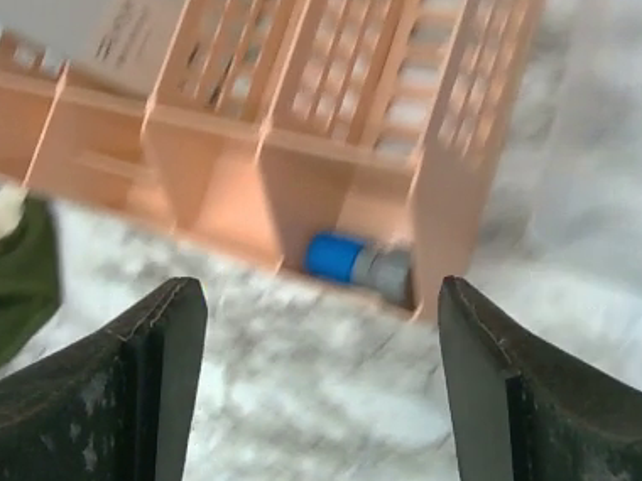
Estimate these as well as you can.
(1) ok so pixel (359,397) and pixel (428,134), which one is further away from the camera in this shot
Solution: pixel (359,397)
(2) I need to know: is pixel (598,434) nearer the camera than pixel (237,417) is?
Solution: Yes.
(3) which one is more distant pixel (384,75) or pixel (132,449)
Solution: pixel (384,75)
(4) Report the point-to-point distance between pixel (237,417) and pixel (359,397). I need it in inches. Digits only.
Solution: 3.2
